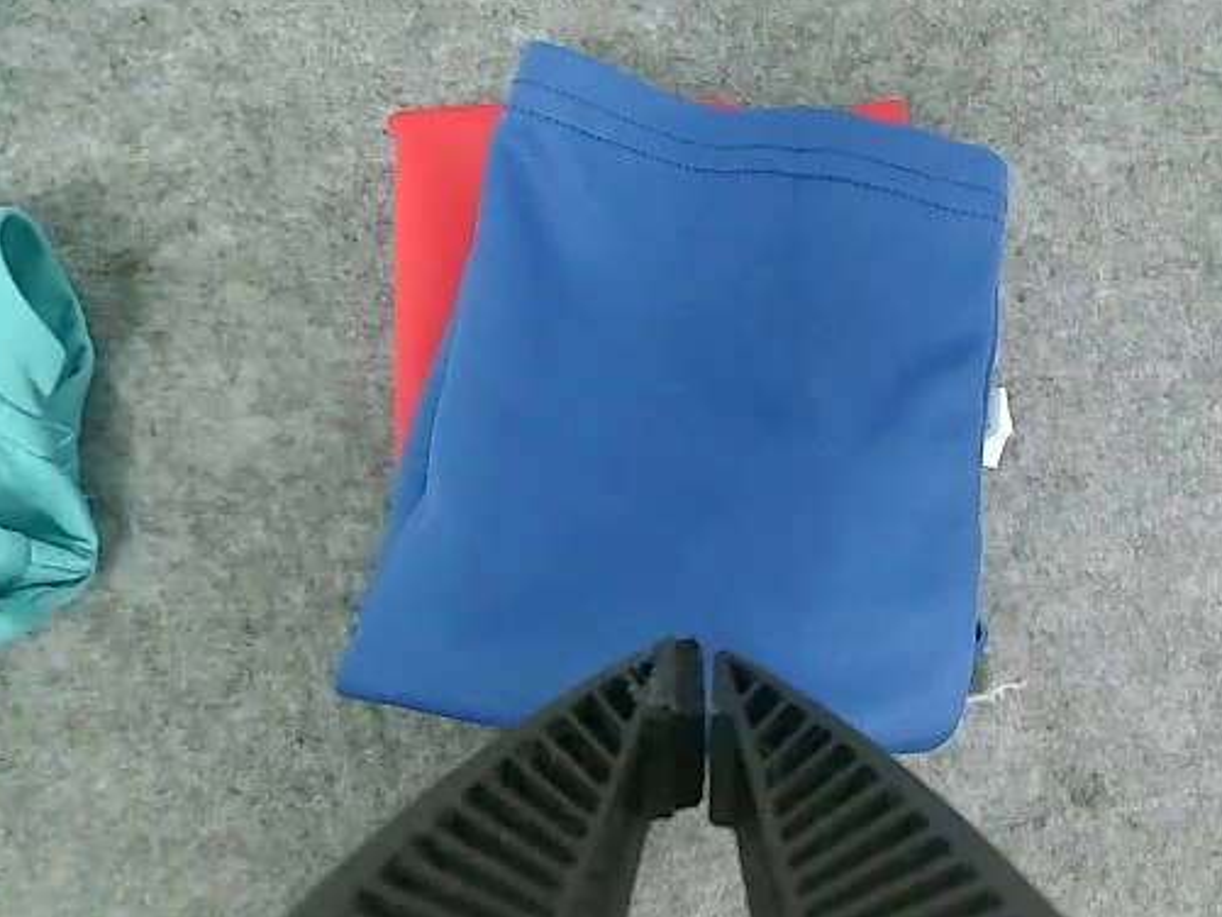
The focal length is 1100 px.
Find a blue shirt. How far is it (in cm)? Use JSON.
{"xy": [708, 376], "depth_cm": 27.3}
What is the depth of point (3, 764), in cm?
27.6
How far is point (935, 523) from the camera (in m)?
0.272
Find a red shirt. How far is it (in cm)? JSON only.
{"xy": [440, 181], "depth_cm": 29.7}
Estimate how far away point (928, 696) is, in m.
0.264
